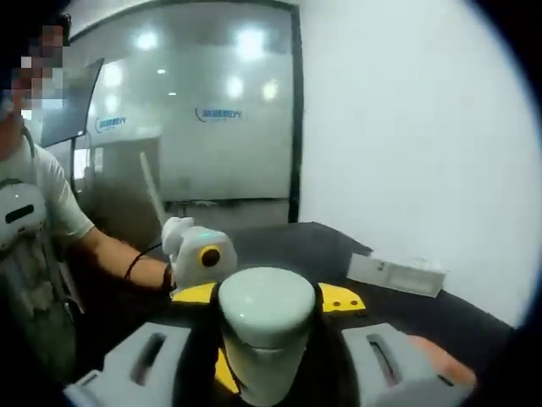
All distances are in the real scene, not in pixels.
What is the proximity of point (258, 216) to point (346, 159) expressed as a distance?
0.575m

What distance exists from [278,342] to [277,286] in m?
0.033

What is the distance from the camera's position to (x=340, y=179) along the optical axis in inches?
26.39

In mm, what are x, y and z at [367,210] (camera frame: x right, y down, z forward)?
(331, 26, 537)

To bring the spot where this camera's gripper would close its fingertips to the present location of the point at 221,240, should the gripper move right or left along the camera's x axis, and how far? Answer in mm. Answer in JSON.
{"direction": "left", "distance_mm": 60}

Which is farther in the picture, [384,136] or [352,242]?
[352,242]

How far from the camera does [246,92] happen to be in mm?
823

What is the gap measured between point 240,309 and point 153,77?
1.124 m

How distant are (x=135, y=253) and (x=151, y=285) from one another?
65mm

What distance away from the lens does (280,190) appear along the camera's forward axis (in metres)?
1.006

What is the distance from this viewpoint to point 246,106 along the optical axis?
33.12 inches

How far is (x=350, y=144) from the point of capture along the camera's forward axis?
596 mm

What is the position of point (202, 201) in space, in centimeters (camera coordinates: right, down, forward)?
(-34.9, -0.8, 89.4)

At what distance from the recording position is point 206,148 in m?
0.840

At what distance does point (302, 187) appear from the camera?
3.172 ft

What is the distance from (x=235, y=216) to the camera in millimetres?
969

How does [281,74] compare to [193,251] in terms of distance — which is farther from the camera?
[281,74]

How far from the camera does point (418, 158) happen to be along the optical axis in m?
0.337

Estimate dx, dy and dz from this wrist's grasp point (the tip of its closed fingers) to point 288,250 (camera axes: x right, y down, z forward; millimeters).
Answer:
(45, 87, 394)

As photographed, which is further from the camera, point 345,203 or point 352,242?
point 345,203

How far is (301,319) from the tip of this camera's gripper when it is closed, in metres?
0.054

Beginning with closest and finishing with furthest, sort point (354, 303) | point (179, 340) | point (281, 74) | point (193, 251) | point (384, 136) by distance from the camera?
1. point (179, 340)
2. point (354, 303)
3. point (193, 251)
4. point (384, 136)
5. point (281, 74)

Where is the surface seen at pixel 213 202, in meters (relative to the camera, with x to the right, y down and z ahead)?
(-0.294, -0.004, 0.915)

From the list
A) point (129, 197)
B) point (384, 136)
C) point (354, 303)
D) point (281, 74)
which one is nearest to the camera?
point (354, 303)

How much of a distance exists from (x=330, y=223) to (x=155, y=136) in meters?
0.956

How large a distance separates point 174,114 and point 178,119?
0.144 feet

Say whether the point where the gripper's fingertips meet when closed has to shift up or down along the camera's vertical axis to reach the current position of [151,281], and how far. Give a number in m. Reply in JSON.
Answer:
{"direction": "down", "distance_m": 0.073}
